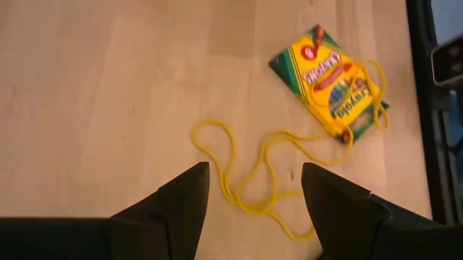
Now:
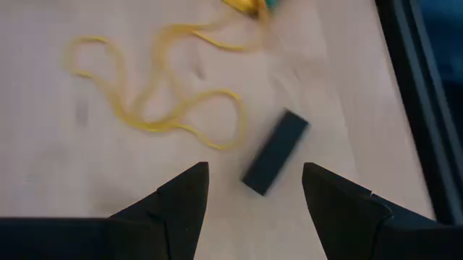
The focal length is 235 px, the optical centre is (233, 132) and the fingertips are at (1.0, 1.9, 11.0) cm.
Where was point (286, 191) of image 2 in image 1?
out of view
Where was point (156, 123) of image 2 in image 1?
[252, 206]
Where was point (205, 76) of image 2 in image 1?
[295, 177]
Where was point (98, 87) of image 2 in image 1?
[211, 162]
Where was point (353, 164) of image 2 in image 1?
out of view
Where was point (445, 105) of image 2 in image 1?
out of view
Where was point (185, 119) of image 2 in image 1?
[275, 209]
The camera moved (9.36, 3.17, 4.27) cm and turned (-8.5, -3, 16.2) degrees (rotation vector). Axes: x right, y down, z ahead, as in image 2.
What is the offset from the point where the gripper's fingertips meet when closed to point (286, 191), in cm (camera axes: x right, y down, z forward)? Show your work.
Same point in image 1: out of view, so can't triangulate
Depth ≈ 16.3 cm
Right of the camera = (x - centre x) · depth / focal length = (286 - 233) · 16.3 / 235 = 3.7 cm
Down from the camera = (y - centre y) · depth / focal length = (191 - 132) · 16.3 / 235 = 4.1 cm
From the fingertips = (right, down, depth) - fingertips = (3.7, 4.1, 16.3) - (1.0, 1.9, 11.0) = (2.7, 2.2, 5.3) cm
Between the fingers? no
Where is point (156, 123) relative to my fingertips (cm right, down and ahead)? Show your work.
Same point in image 1: (252, 206)
Lens distortion: small
With the camera's turn undone = (252, 206) rotated by (8.5, 3, -16.2) degrees = (278, 160)
Parallax in x = 278 - 156 = 122 px
Pixels from centre = 278 - 233 = 45 px
Depth = (focal length · move right - pixels from centre · move ahead) / parallax = (235 · 9.36 - 45 · 4.27) / 122 = (2199.6 - 192.15) / 122 = 2007.45 / 122 = 16.5 cm
Right of the camera = (x - centre x) · depth / focal length = (156 - 233) · 16.5 / 235 = -5.4 cm
Down from the camera = (y - centre y) · depth / focal length = (123 - 132) · 16.5 / 235 = -0.6 cm
From the fingertips = (right, down, depth) - fingertips = (-5.4, -0.6, 16.5) - (1.0, 1.9, 11.0) = (-6.4, -2.5, 5.5) cm
Between the fingers? no
